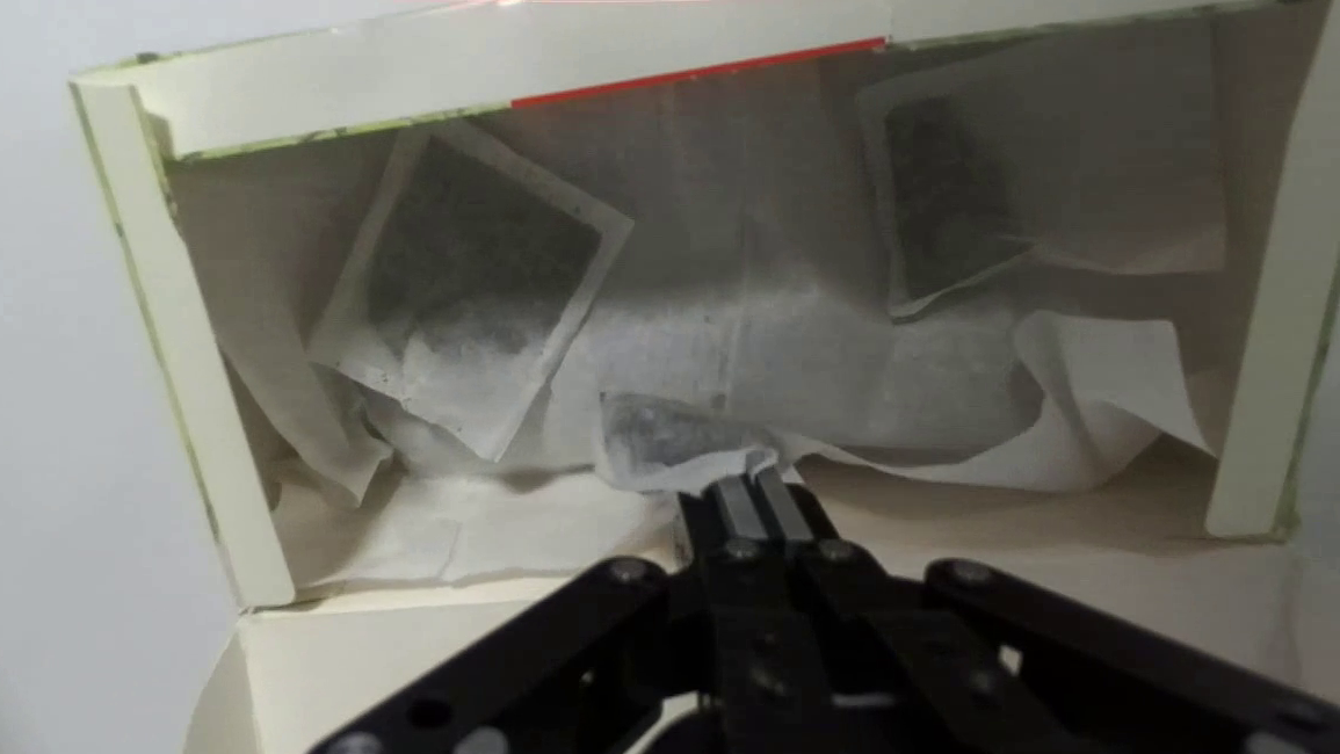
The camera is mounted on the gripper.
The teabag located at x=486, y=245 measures 6.2 cm across.
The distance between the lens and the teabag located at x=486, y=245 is 21.9 cm.
